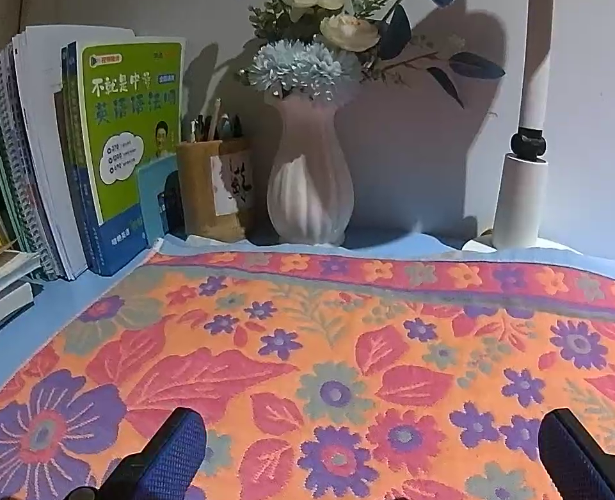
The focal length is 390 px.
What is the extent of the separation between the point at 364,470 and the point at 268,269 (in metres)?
0.217

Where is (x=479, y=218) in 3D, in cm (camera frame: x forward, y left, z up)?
(44.1, -20.4, 4.1)

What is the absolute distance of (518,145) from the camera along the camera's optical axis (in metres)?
0.337

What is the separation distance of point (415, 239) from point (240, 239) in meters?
0.208

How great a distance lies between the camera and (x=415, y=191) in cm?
45.5

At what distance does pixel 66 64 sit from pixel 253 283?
301 millimetres

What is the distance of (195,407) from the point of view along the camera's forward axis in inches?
8.16

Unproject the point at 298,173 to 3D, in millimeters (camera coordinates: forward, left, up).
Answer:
(389, 10, 76)

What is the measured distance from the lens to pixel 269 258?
0.374 metres

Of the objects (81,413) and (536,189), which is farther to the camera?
(536,189)

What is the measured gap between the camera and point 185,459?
0.092 m

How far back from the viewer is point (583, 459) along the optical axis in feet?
0.213

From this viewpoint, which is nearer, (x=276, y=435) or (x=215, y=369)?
(x=276, y=435)

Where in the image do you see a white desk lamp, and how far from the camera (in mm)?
[525,192], 341 mm

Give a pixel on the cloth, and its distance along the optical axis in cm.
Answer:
(339, 358), 24.5 cm

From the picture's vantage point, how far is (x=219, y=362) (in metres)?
0.244

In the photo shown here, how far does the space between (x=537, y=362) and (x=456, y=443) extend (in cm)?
9.5

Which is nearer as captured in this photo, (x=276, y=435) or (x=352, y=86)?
(x=276, y=435)

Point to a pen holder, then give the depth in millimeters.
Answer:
[214,189], 442 millimeters

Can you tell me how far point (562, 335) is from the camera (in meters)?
0.242

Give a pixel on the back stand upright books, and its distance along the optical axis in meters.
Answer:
(109, 147), 0.383 meters
